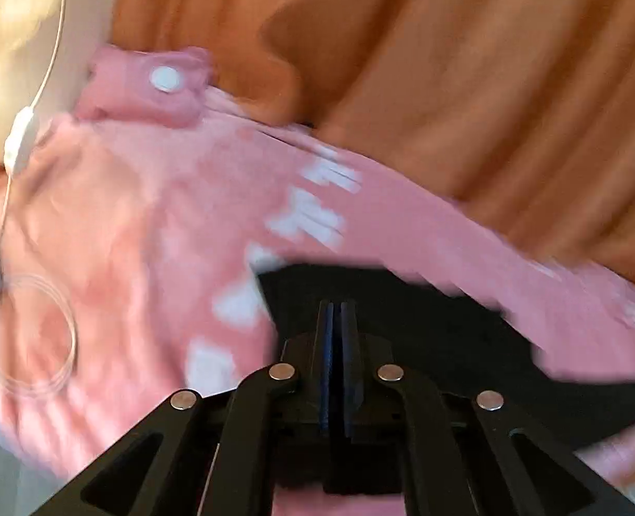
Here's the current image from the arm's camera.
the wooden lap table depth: Not in this picture
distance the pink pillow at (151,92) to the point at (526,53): 638 mm
